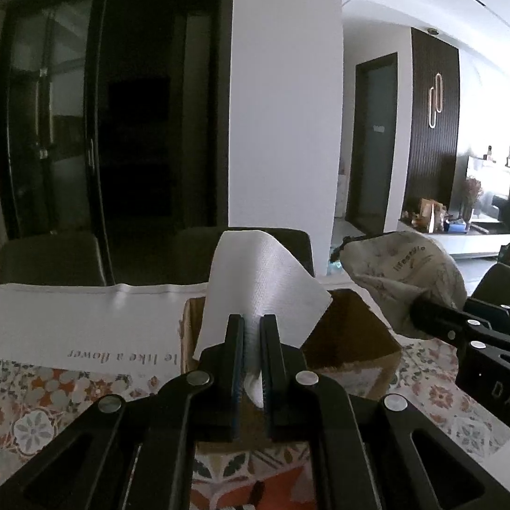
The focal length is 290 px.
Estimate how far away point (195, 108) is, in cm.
140.6
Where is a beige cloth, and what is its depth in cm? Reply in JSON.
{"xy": [409, 272], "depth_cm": 16.5}
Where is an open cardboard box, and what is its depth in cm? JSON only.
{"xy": [352, 344], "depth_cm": 38.1}
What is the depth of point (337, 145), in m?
1.431
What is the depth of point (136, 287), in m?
0.655
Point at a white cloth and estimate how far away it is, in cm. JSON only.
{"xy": [254, 283], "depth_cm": 15.1}
